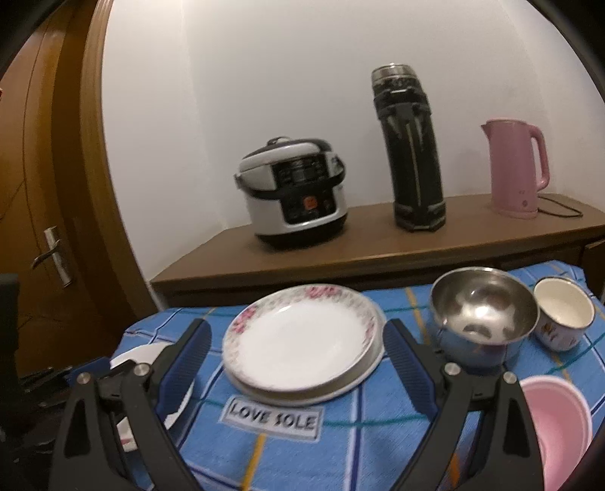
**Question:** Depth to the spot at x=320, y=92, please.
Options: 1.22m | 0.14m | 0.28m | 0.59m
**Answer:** 0.59m

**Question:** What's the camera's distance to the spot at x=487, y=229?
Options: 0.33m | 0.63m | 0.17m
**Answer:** 0.33m

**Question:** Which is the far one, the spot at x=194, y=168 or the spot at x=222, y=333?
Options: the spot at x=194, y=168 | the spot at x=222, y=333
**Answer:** the spot at x=194, y=168

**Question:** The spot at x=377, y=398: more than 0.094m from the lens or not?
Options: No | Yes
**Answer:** Yes

